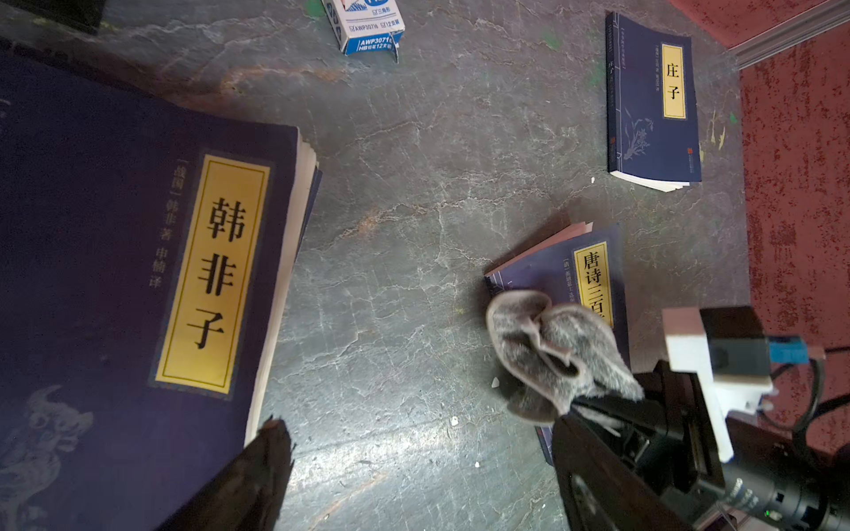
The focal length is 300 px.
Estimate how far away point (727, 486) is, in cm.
20.4
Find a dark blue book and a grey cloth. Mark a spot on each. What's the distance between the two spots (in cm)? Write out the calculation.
Dark blue book: pixel (571, 268), depth ≈ 28.6 cm
Grey cloth: pixel (556, 345), depth ≈ 22.7 cm
Difference in the image plane ≈ 6.8 cm
Depth difference = 28.6 − 22.7 = 5.9 cm
Total distance = √(difference in the image plane² + depth difference²) = √(6.8² + 5.9²) = 9.0 cm
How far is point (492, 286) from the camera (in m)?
0.261
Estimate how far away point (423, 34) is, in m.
0.245
